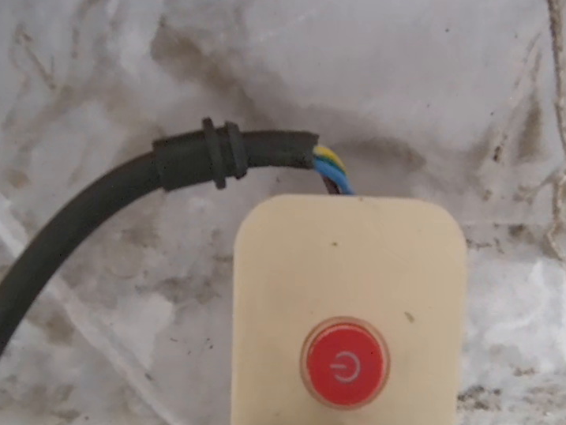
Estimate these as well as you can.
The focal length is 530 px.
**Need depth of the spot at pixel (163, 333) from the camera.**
I'd estimate 134 millimeters.

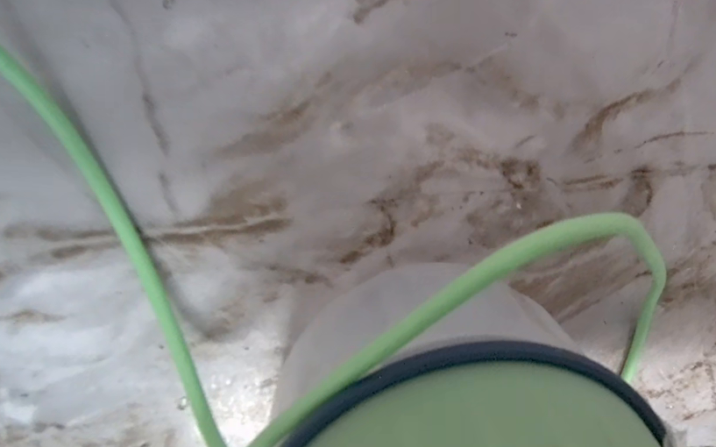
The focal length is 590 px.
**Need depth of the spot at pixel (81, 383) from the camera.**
I'd estimate 162 millimeters.

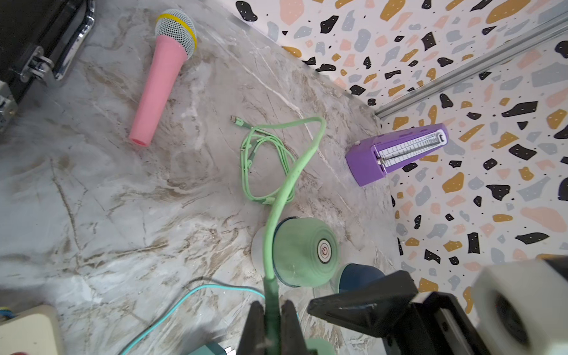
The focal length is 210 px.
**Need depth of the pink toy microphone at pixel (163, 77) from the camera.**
I'd estimate 262 millimeters.

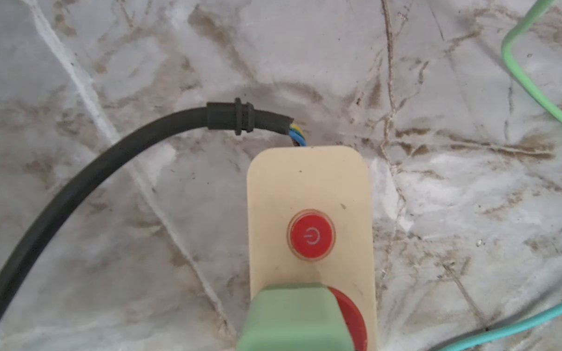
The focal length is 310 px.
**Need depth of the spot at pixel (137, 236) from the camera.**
I'd estimate 131 millimeters.

